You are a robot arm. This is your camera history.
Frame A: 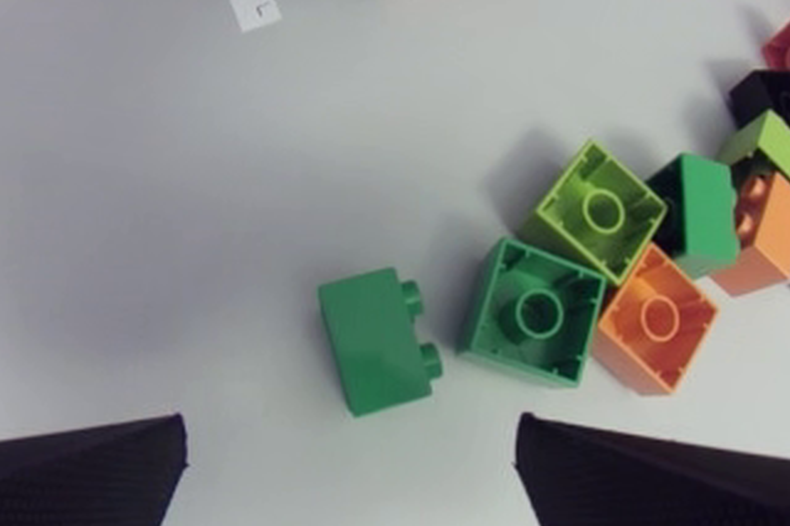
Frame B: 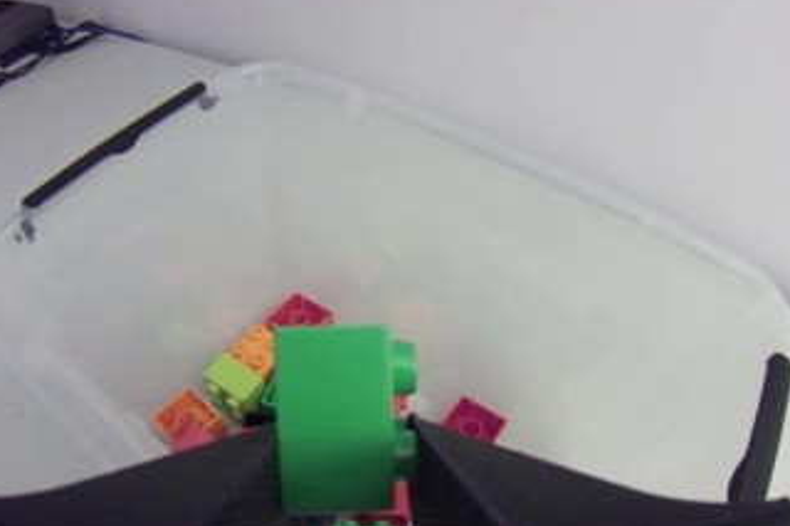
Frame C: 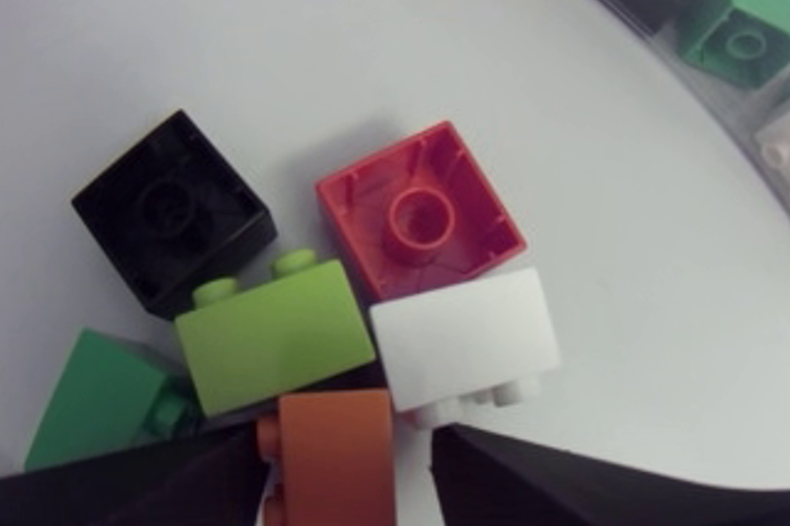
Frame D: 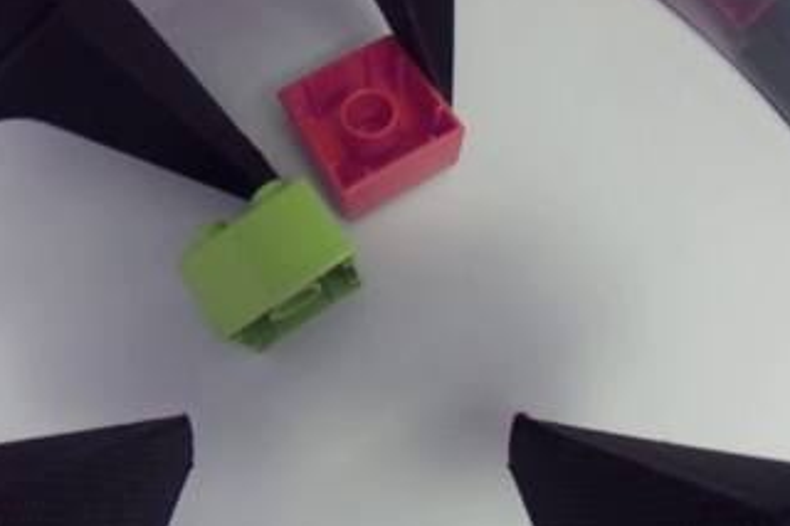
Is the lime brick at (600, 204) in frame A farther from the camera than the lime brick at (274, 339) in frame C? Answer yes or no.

yes

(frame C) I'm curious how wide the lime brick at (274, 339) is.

0.8 inches

